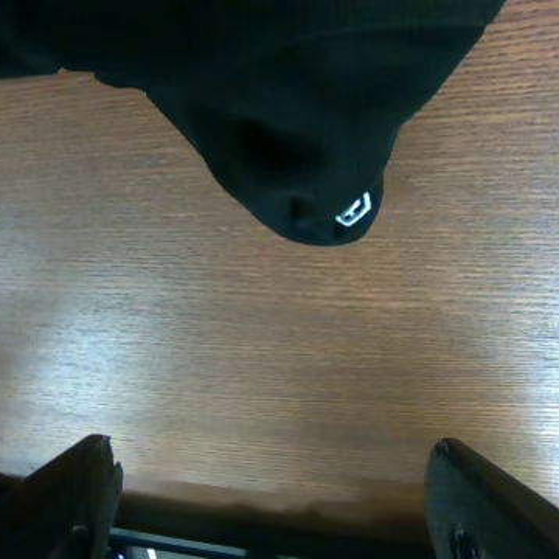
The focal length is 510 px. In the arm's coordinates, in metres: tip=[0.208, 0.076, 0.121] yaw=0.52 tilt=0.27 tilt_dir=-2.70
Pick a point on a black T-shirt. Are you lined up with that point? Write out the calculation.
Black T-shirt: at (286, 79)
Where the gripper would land: (356, 240)
Offset right in the image ≈ -0.022 m
Offset up in the image ≈ 0.064 m
Image right, in the arm's axes = (cos(yaw), sin(yaw)) = (cos(0.52), sin(0.52)) = (0.868, 0.497)
Image up, in the arm's axes = (-sin(yaw), cos(yaw)) = (-0.497, 0.868)
Move = offset right · image right + offset up · image up = -0.022 · (0.868, 0.497) + 0.064 · (-0.497, 0.868) = (-0.051, 0.045) m
Goal = tip + move = (0.208, 0.076) + (-0.051, 0.045) = (0.157, 0.121) m
Length of the move = √((-0.051)² + 0.045²) = 0.068 m
Lined up (within 0.02 m)? 0.068 ≥ 0.02, so no
